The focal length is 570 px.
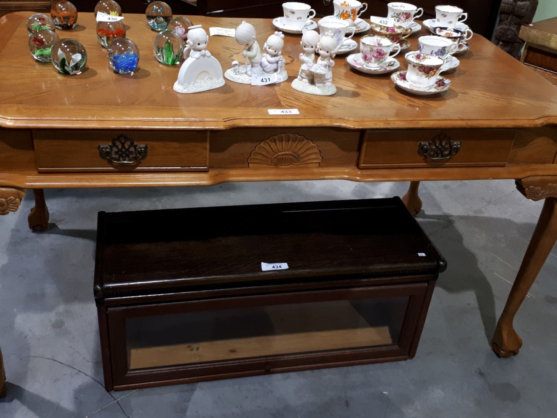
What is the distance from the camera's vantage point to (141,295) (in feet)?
4.53

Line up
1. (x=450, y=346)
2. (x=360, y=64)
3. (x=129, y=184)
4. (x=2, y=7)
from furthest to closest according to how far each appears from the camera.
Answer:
(x=2, y=7) → (x=450, y=346) → (x=360, y=64) → (x=129, y=184)

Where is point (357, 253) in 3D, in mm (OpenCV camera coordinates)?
(213, 119, 1551)

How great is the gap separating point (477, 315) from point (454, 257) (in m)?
0.31

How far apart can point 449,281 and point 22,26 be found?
1640 mm

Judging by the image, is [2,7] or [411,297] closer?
[411,297]

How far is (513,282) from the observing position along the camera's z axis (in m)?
2.12

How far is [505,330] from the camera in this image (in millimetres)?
1755

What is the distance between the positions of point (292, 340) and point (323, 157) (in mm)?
642

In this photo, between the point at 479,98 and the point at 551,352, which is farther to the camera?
the point at 551,352

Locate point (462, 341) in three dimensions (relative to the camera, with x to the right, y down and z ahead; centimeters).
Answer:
(58, 42, 183)

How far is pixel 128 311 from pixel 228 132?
0.51m

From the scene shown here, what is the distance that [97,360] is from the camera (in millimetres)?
1653

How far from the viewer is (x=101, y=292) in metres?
1.35

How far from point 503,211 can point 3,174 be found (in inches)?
80.7

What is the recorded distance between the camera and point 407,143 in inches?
52.8

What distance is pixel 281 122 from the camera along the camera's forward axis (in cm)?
124

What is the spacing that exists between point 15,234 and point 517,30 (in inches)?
90.4

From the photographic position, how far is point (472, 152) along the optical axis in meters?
1.39

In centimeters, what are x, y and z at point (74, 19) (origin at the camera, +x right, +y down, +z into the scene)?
(-62, -57, 171)

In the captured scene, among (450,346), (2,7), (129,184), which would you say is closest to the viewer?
(129,184)

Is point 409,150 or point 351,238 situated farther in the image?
point 351,238

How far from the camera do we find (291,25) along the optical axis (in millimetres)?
1791
